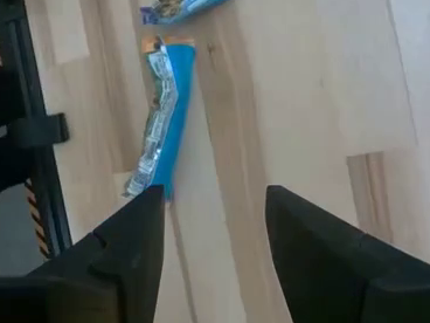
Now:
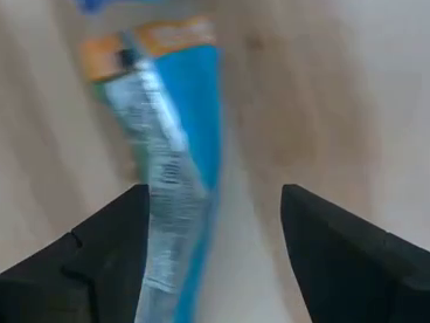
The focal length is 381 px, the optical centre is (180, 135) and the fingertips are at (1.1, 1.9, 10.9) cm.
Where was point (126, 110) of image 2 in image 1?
[154, 65]
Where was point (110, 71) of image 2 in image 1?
[151, 50]
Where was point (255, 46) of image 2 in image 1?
[211, 49]
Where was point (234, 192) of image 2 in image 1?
[196, 109]
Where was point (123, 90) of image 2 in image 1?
[153, 53]
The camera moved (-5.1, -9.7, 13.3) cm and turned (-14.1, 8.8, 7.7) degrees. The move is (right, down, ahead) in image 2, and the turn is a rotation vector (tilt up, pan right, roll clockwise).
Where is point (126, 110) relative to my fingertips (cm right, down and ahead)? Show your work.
Same point in image 1: (154, 65)
Lens distortion: small
Corrected for the turn = (154, 65) rotated by (14.1, -8.8, -7.7) degrees = (72, -33)
Disparity in y = -33 − 110 = -143 px
Pixels from centre = -33 − 135 = -168 px
Depth = (focal length × move down − pixels from centre × move ahead) / disparity = (381 × (-9.7) − (-168) × 13.3) / (-143) = (-3695.7 − (-2234.4)) / (-143) = -1461.3 / (-143) = 10.2 cm
Right of the camera = (x − centre x) × depth / focal length = (126 − 180) × 10.2 / 381 = -1.4 cm
Down from the camera = (y − centre y) × depth / focal length = (110 − 135) × 10.2 / 381 = -0.7 cm
Offset = (right, down, depth) − fingertips = (-1.4, -0.7, 10.2) − (1.1, 1.9, 10.9) = (-2.5, -2.6, -0.7) cm
Between the fingers? no
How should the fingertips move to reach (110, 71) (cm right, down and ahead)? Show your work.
Same point in image 1: (151, 50)
Lens distortion: small
Corrected for the turn = (151, 50) rotated by (14.1, -8.8, -7.7) degrees = (66, -51)
Disparity in y = -51 − 71 = -122 px
Pixels from centre = -51 − 135 = -186 px
Depth = (focal length × move down − pixels from centre × move ahead) / disparity = (381 × (-9.7) − (-186) × 13.3) / (-122) = (-3695.7 − (-2473.8)) / (-122) = -1221.9 / (-122) = 10.0 cm
Right of the camera = (x − centre x) × depth / focal length = (110 − 180) × 10.0 / 381 = -1.8 cm
Down from the camera = (y − centre y) × depth / focal length = (71 − 135) × 10.0 / 381 = -1.7 cm
Offset = (right, down, depth) − fingertips = (-1.8, -1.7, 10.0) − (1.1, 1.9, 10.9) = (-2.9, -3.6, -0.9) cm
Between the fingers? no
